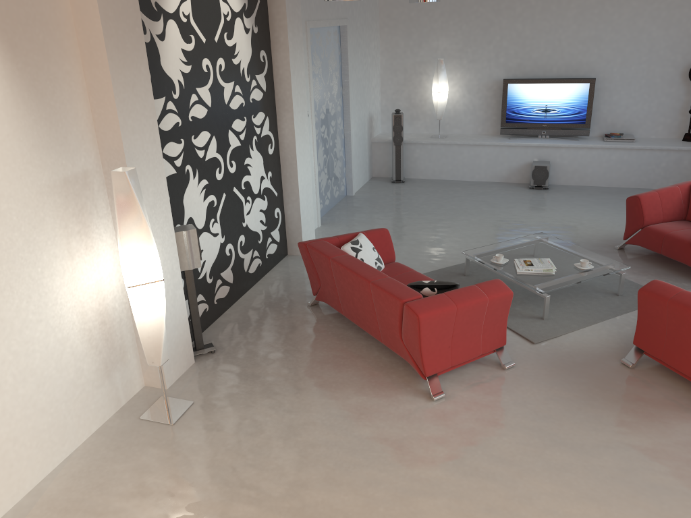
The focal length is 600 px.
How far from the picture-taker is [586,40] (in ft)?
29.8

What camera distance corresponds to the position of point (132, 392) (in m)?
4.50

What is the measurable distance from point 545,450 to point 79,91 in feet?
12.1

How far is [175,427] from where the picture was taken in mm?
4142

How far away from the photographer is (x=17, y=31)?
10.7 feet

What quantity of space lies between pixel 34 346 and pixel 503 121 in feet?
26.2

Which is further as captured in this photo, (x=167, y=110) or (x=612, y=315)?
(x=612, y=315)

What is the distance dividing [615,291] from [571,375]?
5.50 feet

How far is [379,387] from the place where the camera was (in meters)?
4.50

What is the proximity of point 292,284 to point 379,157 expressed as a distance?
4.49 meters

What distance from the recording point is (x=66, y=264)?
376 cm

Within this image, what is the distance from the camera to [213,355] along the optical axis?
5023mm

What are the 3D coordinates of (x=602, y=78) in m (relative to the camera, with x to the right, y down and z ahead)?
(3.95, -2.78, 9.20)

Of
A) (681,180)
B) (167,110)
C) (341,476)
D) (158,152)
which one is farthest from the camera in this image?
(681,180)

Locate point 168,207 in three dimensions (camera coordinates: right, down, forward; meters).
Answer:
(-1.30, -0.38, 4.40)

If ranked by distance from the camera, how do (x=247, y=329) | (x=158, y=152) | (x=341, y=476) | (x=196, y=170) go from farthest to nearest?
(x=247, y=329) > (x=196, y=170) > (x=158, y=152) > (x=341, y=476)

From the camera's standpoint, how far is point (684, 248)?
5.96 metres

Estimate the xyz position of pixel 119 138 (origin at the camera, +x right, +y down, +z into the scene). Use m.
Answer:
(-1.46, -0.78, 3.86)

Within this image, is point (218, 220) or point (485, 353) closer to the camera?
point (485, 353)

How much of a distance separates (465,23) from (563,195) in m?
3.17

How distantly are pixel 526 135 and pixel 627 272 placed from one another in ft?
13.5

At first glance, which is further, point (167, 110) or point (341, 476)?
point (167, 110)

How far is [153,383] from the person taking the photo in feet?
15.1
